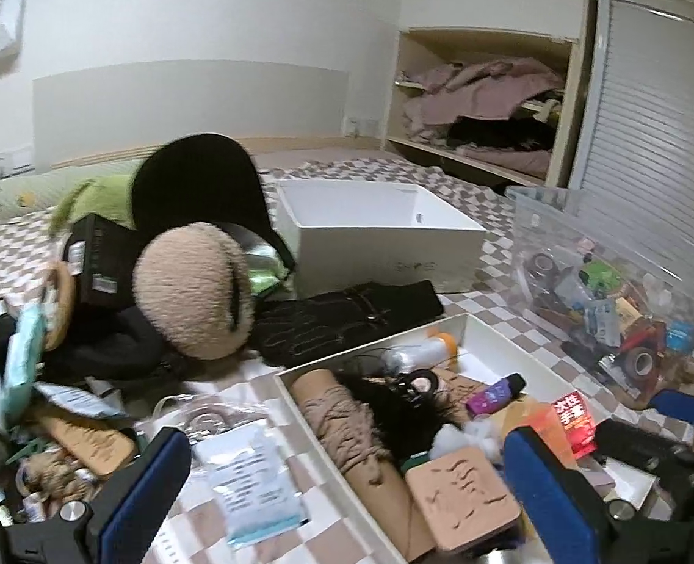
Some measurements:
1. Looking at this photo, is the spot at pixel x=462, y=209 or the spot at pixel x=577, y=202 farther from where the picture was taken?
the spot at pixel x=462, y=209
2. Which of the spot at pixel x=30, y=255 and the spot at pixel x=104, y=442 is at the front, depth-wise?
the spot at pixel x=104, y=442
3. What's the distance to the spot at pixel x=433, y=159 from the camera position? [inches]
59.3 in
4. Is the spot at pixel x=146, y=561 at less than 3 in from the camera? (Y/N)
N
